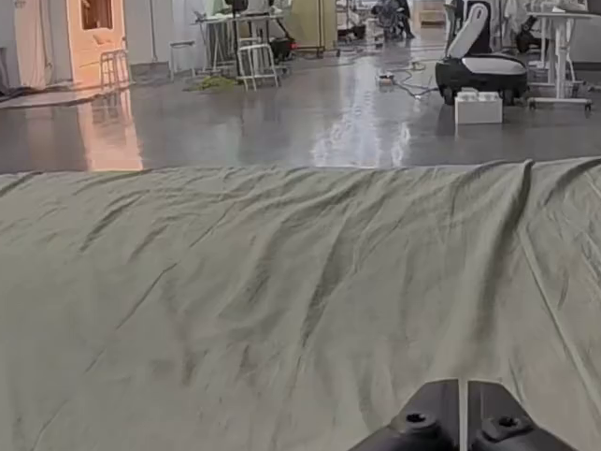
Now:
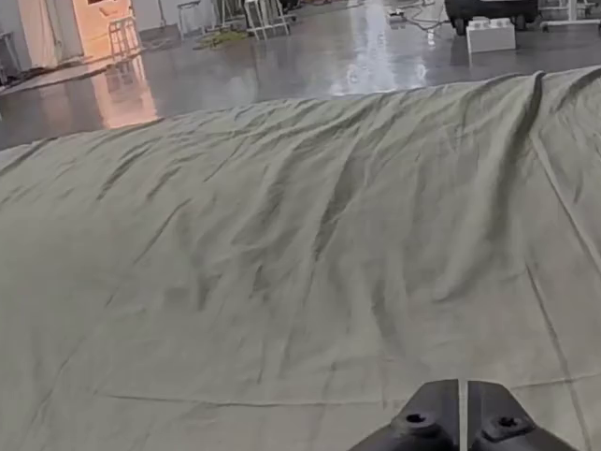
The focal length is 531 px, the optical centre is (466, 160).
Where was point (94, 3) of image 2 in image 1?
[89, 29]
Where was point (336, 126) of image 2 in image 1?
[326, 201]
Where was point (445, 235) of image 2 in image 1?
[432, 331]
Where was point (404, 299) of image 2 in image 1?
[390, 396]
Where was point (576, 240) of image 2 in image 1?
[560, 344]
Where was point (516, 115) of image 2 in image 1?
[505, 207]
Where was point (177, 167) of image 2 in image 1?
[164, 225]
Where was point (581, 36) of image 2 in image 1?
[567, 115]
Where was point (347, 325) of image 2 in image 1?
[334, 417]
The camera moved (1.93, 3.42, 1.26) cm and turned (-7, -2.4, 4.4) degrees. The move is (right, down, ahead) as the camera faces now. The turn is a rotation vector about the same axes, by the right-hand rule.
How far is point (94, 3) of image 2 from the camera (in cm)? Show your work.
In image 1: (89, 29)
Lens distortion: too large to triangulate
Depth by eye ≈ 618.8 cm
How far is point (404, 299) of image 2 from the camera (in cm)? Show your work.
In image 1: (390, 396)
Lens distortion: too large to triangulate
Depth by eye ≈ 42.9 cm
